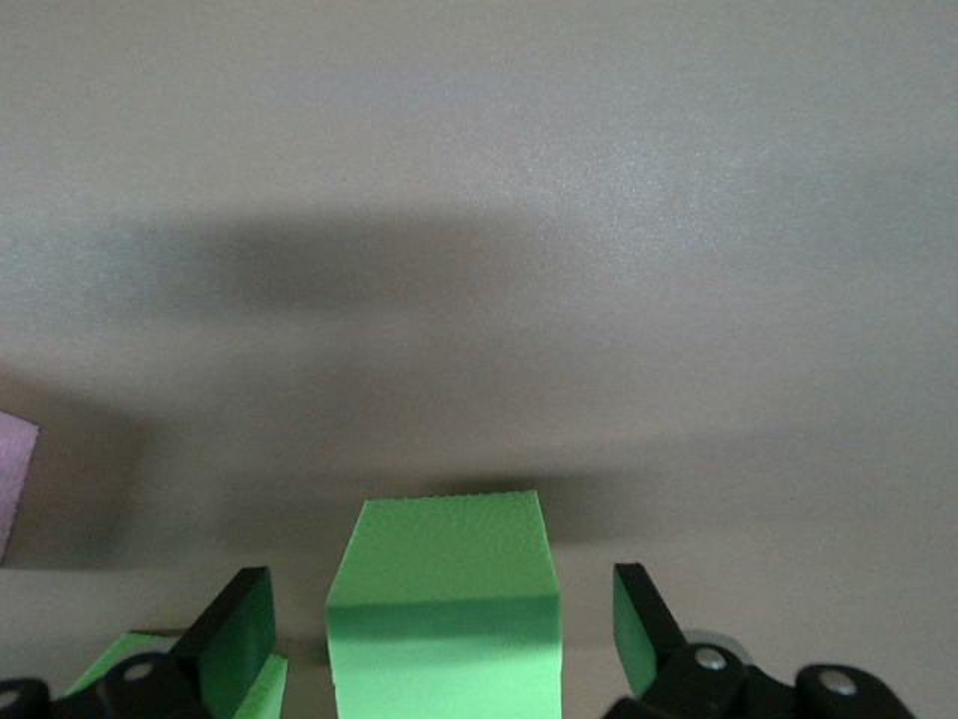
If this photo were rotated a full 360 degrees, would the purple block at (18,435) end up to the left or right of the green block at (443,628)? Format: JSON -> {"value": "left"}
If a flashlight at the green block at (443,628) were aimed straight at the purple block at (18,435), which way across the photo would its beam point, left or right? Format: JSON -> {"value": "left"}
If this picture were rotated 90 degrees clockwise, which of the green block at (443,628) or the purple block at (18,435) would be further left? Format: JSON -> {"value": "the green block"}
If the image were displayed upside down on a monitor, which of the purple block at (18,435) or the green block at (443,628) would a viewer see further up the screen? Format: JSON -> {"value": "the green block"}
